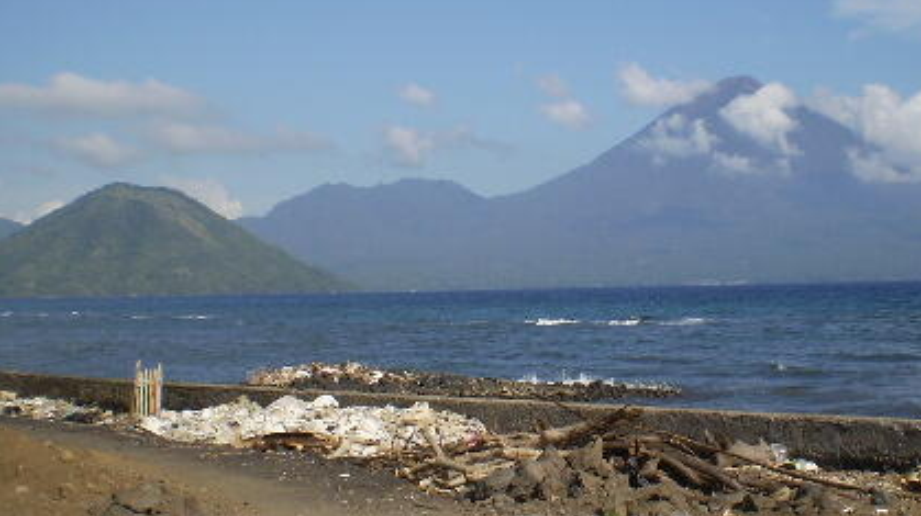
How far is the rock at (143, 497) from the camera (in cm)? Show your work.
Endpoints: (114, 497), (165, 497)
Real size ≈ 35.5 cm
Size in pixels = 165 − 114 = 51 px
Focal length ≈ 1200 px
Depth = focal length × real size ÷ size in pixels = 1200 × 35.5 ÷ 51 = 835.3 cm
